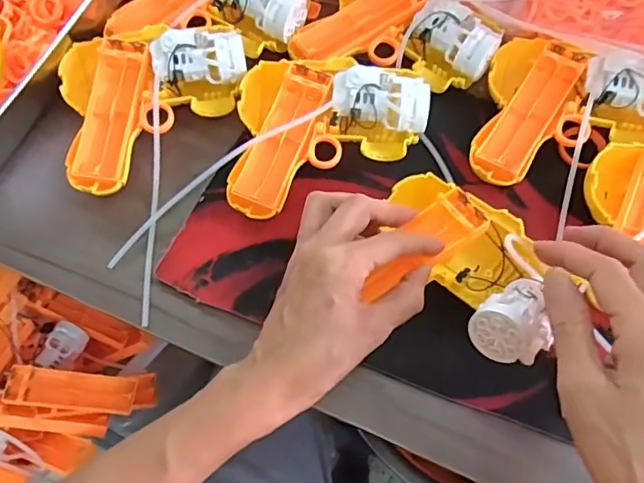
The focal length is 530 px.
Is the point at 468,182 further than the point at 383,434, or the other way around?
the point at 468,182

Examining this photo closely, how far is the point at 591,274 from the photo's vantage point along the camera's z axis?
0.254 metres

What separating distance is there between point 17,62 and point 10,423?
1.053 ft

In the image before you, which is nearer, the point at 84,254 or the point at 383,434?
the point at 383,434

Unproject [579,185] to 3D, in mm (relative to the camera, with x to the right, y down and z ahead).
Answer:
(181, -39, 370)

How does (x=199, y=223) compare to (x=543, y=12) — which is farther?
(x=543, y=12)

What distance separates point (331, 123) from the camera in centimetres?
37.5

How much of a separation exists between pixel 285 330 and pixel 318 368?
0.027 meters

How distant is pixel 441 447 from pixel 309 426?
0.682 ft

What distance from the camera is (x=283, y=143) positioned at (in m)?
0.375

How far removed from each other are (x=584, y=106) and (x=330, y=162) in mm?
187

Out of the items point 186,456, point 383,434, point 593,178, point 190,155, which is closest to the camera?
point 186,456

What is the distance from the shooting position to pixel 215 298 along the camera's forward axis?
0.356 metres

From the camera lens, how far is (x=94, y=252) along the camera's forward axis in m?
0.371

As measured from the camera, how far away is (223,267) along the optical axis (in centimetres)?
36.4

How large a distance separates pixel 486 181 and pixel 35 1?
0.371 meters

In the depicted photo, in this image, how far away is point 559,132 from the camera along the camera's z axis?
0.379m

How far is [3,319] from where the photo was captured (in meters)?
0.505

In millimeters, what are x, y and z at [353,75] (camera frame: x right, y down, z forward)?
(22, -119, 375)

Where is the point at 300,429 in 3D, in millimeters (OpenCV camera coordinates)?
(-21, 180, 503)

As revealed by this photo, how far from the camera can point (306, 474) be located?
475 millimetres

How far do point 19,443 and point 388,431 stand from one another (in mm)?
365

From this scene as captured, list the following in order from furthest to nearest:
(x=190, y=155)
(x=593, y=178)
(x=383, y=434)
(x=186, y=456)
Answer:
(x=190, y=155) → (x=593, y=178) → (x=383, y=434) → (x=186, y=456)
